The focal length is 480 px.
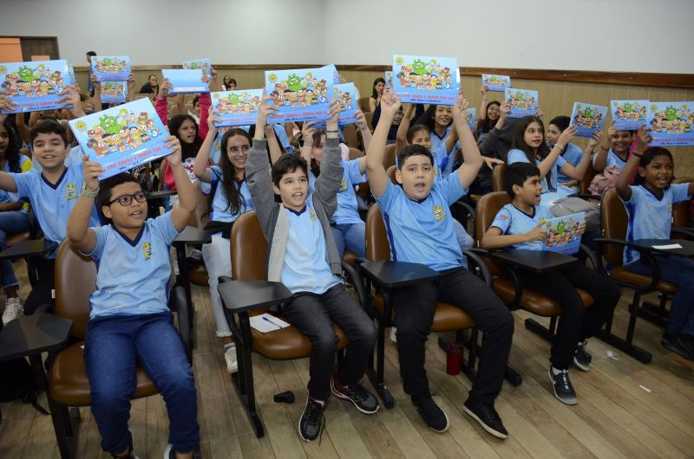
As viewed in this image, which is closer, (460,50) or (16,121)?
(16,121)

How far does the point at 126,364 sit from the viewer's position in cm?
186

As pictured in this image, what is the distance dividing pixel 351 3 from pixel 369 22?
1.11 meters

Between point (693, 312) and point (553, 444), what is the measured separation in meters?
1.38

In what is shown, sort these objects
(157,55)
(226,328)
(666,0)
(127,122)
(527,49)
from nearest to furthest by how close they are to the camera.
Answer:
(127,122) → (226,328) → (666,0) → (527,49) → (157,55)

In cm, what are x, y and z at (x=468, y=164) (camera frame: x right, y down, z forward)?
(68, -37, 270)

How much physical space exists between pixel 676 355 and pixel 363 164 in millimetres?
2321

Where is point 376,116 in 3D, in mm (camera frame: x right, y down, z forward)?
(416, -1573, 6699)

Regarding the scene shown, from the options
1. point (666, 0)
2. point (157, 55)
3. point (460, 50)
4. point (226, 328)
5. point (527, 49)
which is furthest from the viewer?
point (157, 55)

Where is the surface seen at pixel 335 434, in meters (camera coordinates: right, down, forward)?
(-0.06, 0.98, 2.31)

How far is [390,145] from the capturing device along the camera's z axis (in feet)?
14.6

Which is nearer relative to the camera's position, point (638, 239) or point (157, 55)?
point (638, 239)

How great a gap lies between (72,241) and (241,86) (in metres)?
11.2

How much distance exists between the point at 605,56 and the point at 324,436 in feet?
15.8

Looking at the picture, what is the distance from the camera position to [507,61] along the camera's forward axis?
249 inches

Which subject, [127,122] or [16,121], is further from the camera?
[16,121]

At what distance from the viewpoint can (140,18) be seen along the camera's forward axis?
11.3 metres

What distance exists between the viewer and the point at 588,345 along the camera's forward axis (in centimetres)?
314

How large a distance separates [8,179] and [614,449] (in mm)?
3441

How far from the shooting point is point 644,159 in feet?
10.6

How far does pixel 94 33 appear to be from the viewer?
1103 centimetres

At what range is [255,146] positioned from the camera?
2475 mm

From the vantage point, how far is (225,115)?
3102 millimetres
